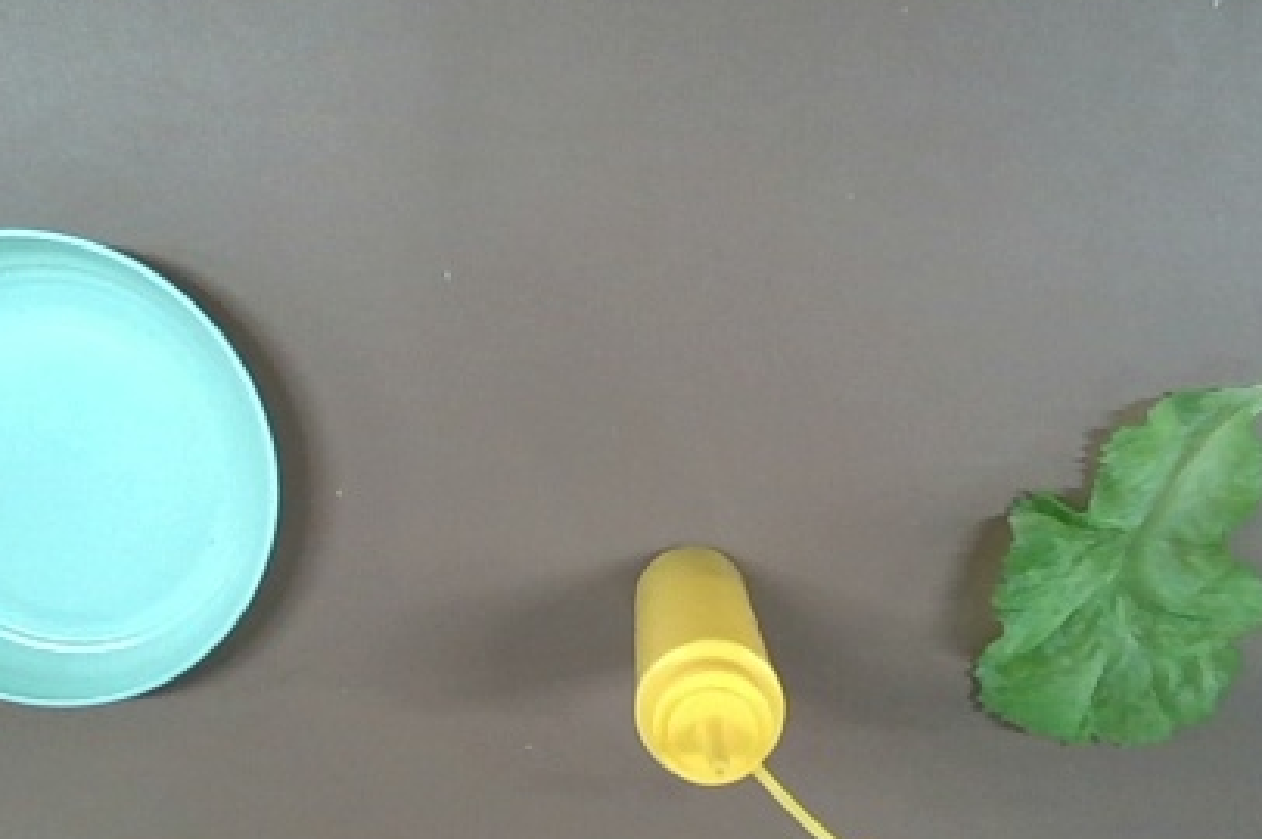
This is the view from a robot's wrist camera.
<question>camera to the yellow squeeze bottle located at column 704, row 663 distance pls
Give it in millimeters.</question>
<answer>About 378 millimeters</answer>
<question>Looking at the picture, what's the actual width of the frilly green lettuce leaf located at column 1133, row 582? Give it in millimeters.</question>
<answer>About 97 millimeters</answer>
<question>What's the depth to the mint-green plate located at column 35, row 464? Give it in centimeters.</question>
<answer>About 50.7 centimeters</answer>
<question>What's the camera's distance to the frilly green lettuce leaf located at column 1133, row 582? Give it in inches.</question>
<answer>About 19.7 inches</answer>
